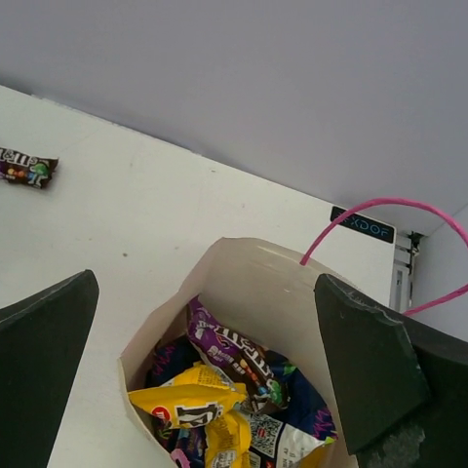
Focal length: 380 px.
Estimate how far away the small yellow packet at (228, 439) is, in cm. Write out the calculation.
Real span ≈ 4.0 cm
Endpoints: (207, 439), (251, 439)
Apparent span = 251 − 207 = 44 px
Depth = focal length × real span / apparent span = 380 × 4.0 / 44 = 34.5 cm
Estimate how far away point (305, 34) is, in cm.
43.8
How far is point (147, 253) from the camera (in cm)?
55.0
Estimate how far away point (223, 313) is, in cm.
36.8
